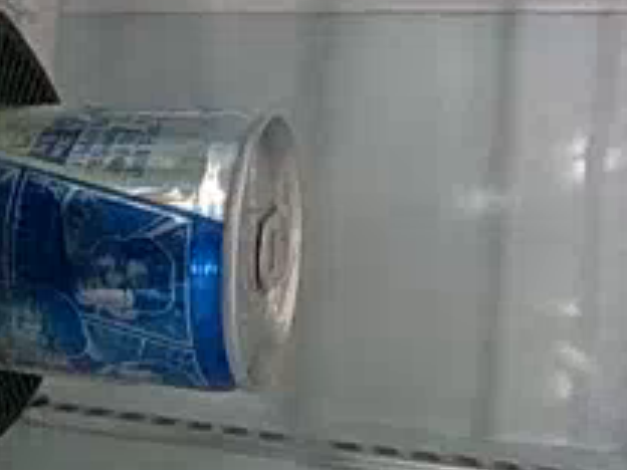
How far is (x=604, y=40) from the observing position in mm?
262

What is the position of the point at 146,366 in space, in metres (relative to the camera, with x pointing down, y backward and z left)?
(0.023, -0.115, 0.030)

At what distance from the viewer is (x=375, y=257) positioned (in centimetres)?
27.5

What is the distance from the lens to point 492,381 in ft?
0.882

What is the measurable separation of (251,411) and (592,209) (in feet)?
0.529

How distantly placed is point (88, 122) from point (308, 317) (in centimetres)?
16.9

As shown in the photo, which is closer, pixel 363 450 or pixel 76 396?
pixel 363 450

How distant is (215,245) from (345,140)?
176 mm

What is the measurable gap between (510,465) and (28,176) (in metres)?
0.198

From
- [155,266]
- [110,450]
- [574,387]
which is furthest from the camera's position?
[574,387]

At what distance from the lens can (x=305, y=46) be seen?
0.277 meters

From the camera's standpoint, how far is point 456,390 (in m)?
0.271

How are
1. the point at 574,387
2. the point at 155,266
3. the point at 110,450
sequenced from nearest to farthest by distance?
the point at 155,266 → the point at 110,450 → the point at 574,387

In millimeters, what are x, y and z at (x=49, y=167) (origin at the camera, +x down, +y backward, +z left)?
(-12, -116, 48)

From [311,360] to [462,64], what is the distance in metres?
0.137

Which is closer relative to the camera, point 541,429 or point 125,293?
point 125,293

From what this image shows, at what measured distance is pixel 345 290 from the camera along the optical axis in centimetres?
27.6

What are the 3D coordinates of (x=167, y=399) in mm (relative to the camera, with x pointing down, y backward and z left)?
(71, -279, 63)

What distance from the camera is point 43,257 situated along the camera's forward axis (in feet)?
0.369

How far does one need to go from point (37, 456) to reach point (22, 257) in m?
0.138

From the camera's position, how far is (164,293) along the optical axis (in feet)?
0.356

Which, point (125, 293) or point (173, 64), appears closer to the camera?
point (125, 293)

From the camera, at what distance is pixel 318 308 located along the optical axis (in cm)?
27.7
